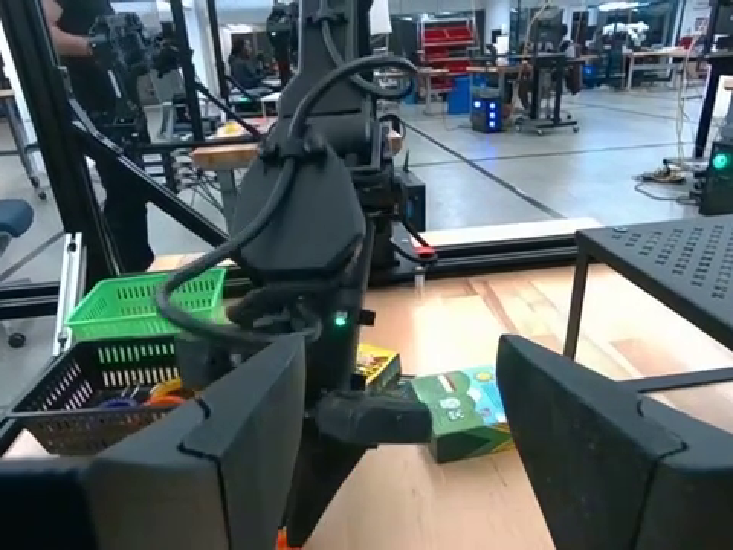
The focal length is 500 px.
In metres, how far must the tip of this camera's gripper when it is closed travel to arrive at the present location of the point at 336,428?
0.153

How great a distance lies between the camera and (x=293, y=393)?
0.295 ft

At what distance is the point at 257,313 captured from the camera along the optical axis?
26.4cm

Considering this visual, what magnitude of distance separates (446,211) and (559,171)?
1369 millimetres

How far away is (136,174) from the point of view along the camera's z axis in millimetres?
584

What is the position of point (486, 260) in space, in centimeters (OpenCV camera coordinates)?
(16.3, -2.0, 68.1)

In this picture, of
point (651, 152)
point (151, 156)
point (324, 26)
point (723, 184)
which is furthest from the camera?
point (651, 152)

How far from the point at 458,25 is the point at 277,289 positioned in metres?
5.566

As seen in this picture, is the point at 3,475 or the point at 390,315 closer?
the point at 3,475

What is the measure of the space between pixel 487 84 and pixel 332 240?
5.721 m

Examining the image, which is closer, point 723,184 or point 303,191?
point 303,191

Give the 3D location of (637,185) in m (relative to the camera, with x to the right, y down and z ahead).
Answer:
(2.047, -0.676, 3.745)

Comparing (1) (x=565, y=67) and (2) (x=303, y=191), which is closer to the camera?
(2) (x=303, y=191)

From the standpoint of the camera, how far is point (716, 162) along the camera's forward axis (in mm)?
3046

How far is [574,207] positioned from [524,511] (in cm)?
341.1

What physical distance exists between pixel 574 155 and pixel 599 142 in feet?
1.584

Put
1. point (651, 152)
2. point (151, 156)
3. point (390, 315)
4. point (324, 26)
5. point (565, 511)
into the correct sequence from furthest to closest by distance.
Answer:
1. point (651, 152)
2. point (151, 156)
3. point (390, 315)
4. point (324, 26)
5. point (565, 511)

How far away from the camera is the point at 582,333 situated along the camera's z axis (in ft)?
1.721

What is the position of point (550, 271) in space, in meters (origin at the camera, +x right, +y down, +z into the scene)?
(0.248, -0.005, 0.671)

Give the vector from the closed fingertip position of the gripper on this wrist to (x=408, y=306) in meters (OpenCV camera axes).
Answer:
(0.041, 0.020, 0.495)

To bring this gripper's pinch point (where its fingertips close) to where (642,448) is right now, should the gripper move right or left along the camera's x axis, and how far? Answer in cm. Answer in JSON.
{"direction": "right", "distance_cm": 2.5}

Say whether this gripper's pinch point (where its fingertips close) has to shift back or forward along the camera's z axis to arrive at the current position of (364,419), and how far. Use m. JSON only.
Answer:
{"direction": "forward", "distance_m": 0.130}

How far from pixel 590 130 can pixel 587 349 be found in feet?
17.927

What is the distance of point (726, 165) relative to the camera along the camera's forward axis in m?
2.984

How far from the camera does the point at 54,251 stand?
3.086 meters

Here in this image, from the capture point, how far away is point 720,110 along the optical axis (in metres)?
3.546

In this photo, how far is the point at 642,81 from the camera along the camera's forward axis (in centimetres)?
553.3
